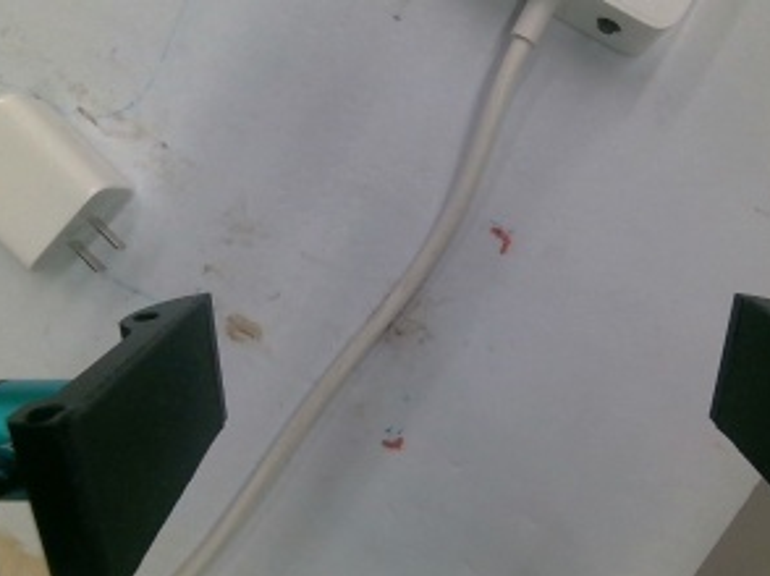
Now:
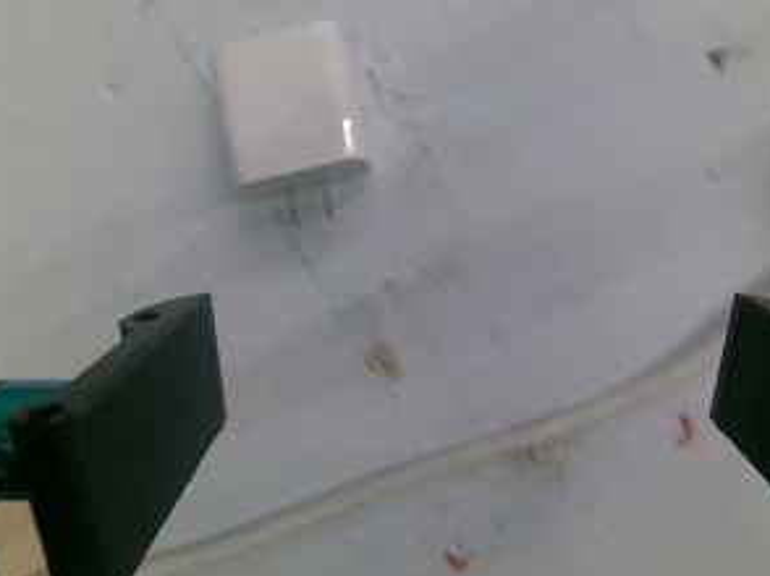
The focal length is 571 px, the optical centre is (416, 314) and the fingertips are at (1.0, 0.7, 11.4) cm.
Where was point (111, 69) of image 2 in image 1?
out of view
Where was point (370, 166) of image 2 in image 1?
[124, 188]
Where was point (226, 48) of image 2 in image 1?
out of view
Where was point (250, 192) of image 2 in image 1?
[45, 268]
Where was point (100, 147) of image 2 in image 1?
out of view
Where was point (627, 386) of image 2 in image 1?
[432, 232]
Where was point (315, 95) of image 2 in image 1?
[33, 160]
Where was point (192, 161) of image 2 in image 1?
out of view
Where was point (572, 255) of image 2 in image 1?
[329, 155]
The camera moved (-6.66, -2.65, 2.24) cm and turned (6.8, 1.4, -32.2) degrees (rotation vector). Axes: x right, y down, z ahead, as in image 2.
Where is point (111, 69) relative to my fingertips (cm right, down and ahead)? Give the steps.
Match in image 1: out of view, so can't triangulate
Depth ≈ 22.4 cm
Right of the camera ≈ -12.1 cm
Down from the camera ≈ -9.7 cm
Offset = (right, down, depth) - fingertips = (-12.1, -9.7, 22.4) - (1.0, 0.7, 11.4) = (-13.1, -10.4, 11.0) cm
Is that point where the fingertips would close? no
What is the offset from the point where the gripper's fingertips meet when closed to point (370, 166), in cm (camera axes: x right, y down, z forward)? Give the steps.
Match in image 1: (124, 188)
Lens distortion: small
Without the rotation = (124, 188) rotated by (-6.8, -1.4, 32.2) degrees = (209, 118)
Shift in x = 209 - 370 = -161 px
Pixels from centre = 209 - 416 = -207 px
Depth = (focal length · move right - pixels from centre · move ahead) / shift = (571 · (-6.66) - (-207) · 2.24) / (-161) = (-3802.86 - (-463.68)) / (-161) = -3339.18 / (-161) = 20.7 cm
Right of the camera = (x - centre x) · depth / focal length = (370 - 416) · 20.7 / 571 = -1.7 cm
Down from the camera = (y - centre y) · depth / focal length = (166 - 314) · 20.7 / 571 = -5.4 cm
Offset = (right, down, depth) - fingertips = (-1.7, -5.4, 20.7) - (1.0, 0.7, 11.4) = (-2.7, -6.1, 9.3) cm
Is that point where the fingertips would close? no
